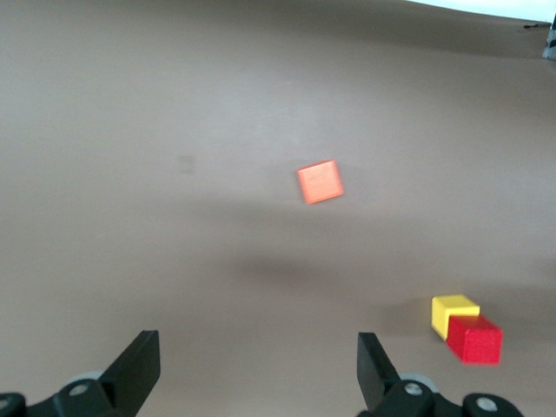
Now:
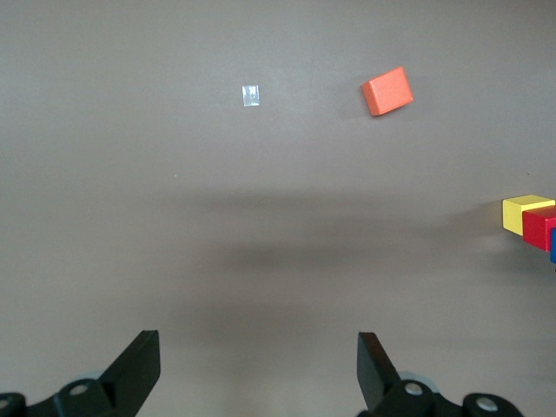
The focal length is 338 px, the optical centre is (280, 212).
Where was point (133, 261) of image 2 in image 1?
[46, 315]
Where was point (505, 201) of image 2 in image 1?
[434, 299]
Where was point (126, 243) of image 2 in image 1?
[41, 296]
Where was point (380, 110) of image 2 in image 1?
[311, 199]
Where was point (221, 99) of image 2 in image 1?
[155, 165]
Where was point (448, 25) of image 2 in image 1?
[387, 123]
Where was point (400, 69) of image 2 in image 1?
[331, 163]
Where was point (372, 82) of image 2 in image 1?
[304, 170]
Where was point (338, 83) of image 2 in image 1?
[274, 164]
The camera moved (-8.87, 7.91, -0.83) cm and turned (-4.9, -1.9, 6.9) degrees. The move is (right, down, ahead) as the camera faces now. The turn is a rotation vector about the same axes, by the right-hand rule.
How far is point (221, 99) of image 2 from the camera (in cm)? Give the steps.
Same point in image 1: (155, 165)
Lens distortion: small
Corrected for the turn = (155, 165) rotated by (4.9, 1.9, -6.9) degrees = (159, 151)
Disparity in x = 159 - 221 = -62 px
Pixels from centre = 159 - 280 = -121 px
Depth = (focal length · move right - pixels from centre · move ahead) / disparity = (338 · (-8.87) - (-121) · (-0.83)) / (-62) = (-2998.06 - 100.43) / (-62) = -3098.49 / (-62) = 50.0 cm
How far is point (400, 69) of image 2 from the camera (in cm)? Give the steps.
Same point in image 1: (331, 163)
Lens distortion: small
Corrected for the turn = (331, 163) rotated by (4.9, 1.9, -6.9) degrees = (335, 126)
Disparity in x = 335 - 400 = -65 px
Pixels from centre = 335 - 280 = 55 px
Depth = (focal length · move right - pixels from centre · move ahead) / disparity = (338 · (-8.87) - 55 · (-0.83)) / (-65) = (-2998.06 - (-45.65)) / (-65) = -2952.41 / (-65) = 45.4 cm
